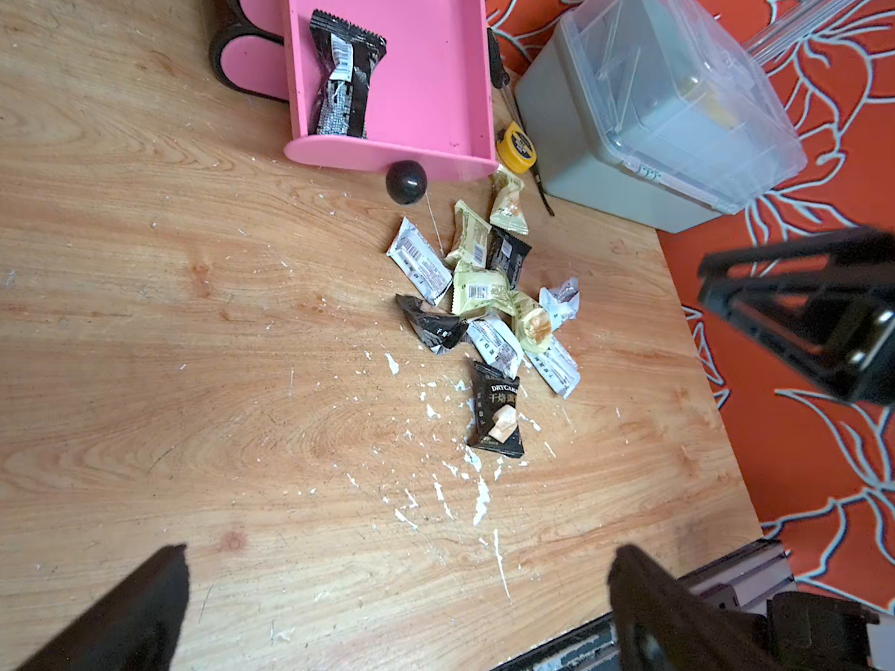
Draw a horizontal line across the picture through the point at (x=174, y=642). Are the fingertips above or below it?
Above
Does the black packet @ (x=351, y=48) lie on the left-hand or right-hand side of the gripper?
Left
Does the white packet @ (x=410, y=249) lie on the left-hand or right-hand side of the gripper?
Right
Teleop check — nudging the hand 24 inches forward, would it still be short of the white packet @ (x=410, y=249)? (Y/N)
N
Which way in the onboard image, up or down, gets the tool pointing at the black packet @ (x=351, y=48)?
Up
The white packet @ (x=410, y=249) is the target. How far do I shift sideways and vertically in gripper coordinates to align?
Right: 0.6 inches, down: 1.3 inches
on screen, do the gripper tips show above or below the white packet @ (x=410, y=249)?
Below
